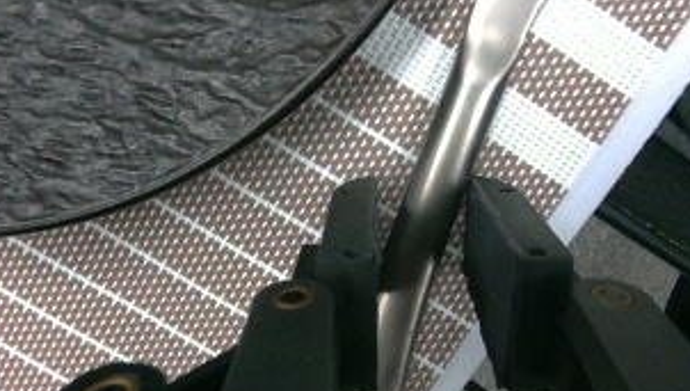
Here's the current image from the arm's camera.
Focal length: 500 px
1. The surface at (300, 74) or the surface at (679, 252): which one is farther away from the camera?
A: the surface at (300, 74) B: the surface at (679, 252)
B
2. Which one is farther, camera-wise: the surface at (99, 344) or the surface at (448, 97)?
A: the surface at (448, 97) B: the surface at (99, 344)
B
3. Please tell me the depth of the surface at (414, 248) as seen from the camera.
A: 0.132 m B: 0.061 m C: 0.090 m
C
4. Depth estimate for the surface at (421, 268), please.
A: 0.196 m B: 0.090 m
B
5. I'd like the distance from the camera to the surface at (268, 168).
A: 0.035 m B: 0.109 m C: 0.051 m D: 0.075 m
B
